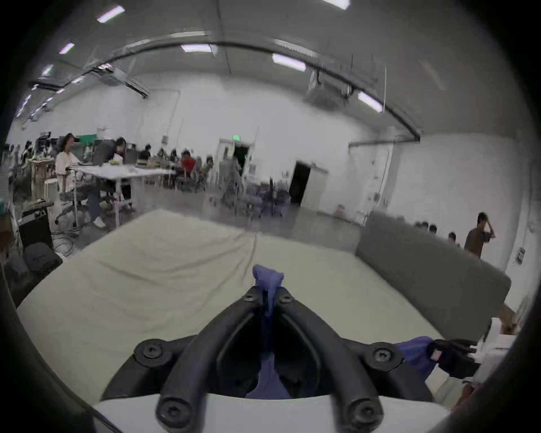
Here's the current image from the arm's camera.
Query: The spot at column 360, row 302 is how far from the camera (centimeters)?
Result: The depth is 75.1 centimeters.
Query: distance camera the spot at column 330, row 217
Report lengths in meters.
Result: About 7.374 meters from the camera.
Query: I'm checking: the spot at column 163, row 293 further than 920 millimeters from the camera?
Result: Nope.
